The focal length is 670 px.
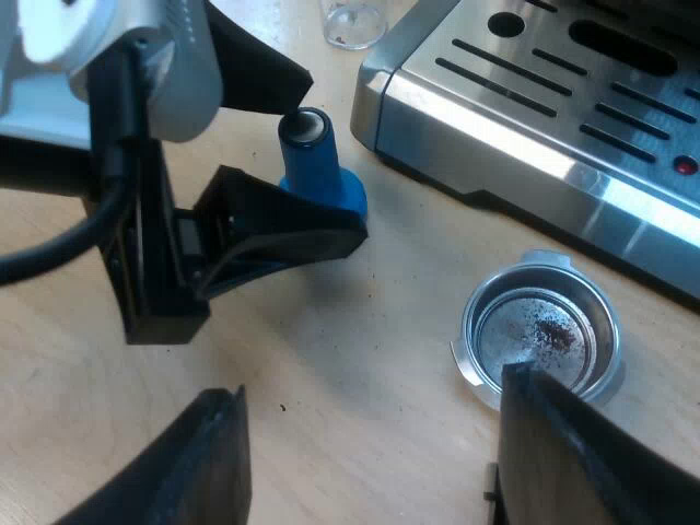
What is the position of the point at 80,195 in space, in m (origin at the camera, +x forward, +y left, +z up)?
(0.219, 0.091, 0.026)

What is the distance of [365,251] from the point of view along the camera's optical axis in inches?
13.84

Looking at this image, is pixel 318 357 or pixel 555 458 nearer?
pixel 555 458

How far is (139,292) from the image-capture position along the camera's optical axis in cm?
19.5

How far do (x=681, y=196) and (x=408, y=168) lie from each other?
5.58 inches

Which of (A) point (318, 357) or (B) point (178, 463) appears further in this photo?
(A) point (318, 357)

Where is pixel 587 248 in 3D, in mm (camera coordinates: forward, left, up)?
(345, -117, 13)

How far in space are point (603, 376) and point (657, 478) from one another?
182 millimetres

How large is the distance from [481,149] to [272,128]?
0.444ft

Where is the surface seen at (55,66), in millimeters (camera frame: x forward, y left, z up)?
(183, 83, 57)

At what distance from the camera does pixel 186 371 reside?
1.065 ft

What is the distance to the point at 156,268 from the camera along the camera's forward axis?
0.20m

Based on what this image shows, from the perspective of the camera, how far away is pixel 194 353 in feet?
1.08

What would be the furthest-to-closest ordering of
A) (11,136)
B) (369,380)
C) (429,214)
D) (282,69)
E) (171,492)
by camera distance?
(429,214) → (369,380) → (282,69) → (11,136) → (171,492)

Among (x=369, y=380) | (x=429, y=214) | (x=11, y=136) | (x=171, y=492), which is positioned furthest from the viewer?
(x=429, y=214)

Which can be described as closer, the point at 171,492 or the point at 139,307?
the point at 171,492

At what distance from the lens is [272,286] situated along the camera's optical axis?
34.4 cm

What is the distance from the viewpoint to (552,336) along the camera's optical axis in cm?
27.5

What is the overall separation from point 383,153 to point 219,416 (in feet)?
0.89

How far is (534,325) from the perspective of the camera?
0.909ft

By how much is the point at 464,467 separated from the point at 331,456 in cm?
5.9

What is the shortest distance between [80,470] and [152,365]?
0.183 feet

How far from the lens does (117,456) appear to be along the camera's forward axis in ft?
1.01
